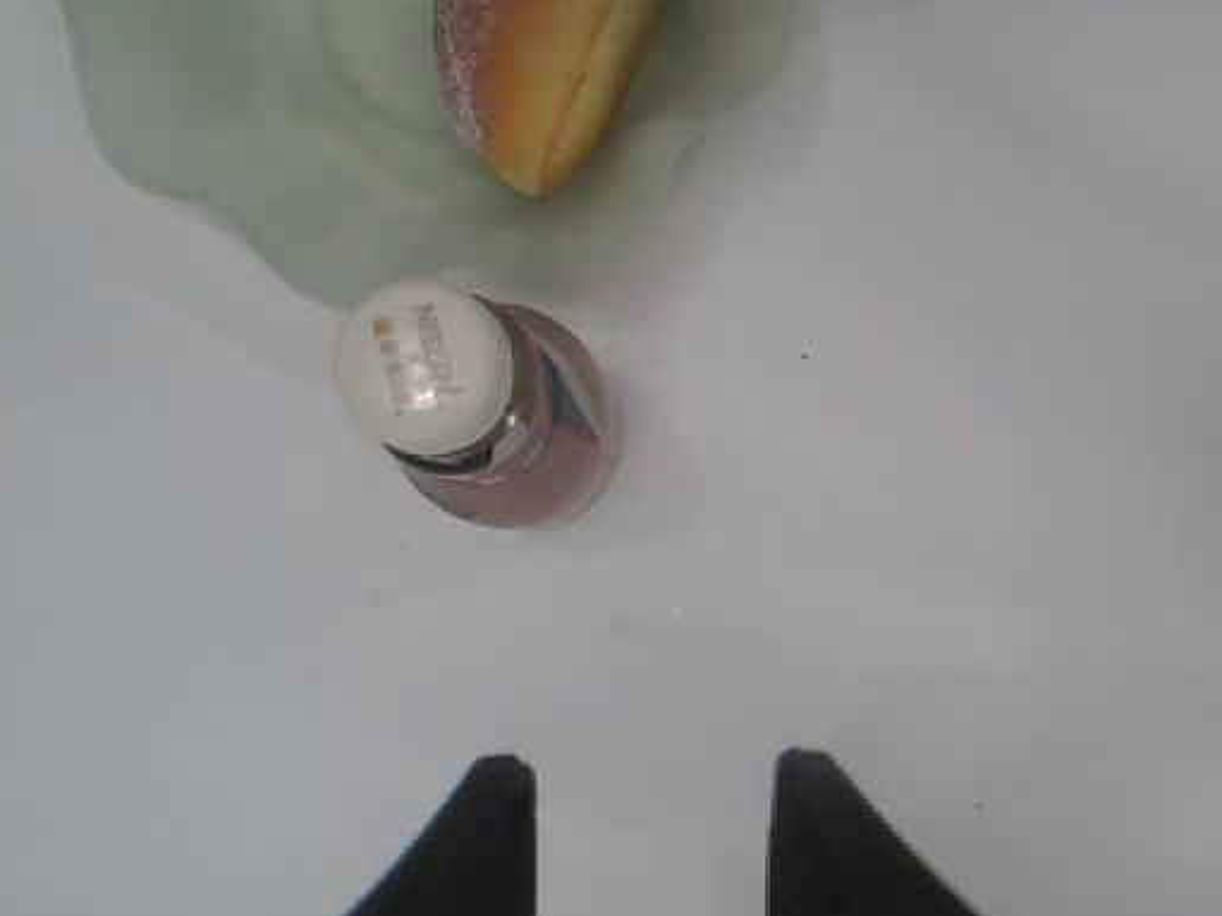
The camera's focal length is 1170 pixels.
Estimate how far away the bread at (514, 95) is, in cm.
33.1
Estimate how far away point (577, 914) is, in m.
0.376
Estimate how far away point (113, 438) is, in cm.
38.7
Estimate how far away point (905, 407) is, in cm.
37.1
